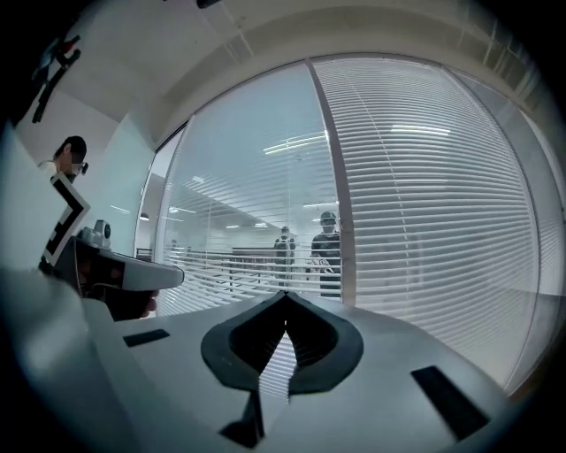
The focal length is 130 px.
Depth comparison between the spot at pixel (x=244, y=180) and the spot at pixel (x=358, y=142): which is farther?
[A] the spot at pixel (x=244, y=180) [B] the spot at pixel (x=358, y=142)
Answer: A
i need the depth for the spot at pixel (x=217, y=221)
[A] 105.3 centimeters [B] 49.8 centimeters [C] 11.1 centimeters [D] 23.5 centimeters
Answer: B
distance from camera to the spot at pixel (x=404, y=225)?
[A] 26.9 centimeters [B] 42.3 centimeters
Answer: A
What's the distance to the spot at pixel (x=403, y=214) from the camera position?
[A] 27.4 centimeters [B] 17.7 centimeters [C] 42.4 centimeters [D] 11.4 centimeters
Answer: A
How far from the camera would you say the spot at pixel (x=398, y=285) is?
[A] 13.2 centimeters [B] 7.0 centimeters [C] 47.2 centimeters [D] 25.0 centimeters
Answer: D
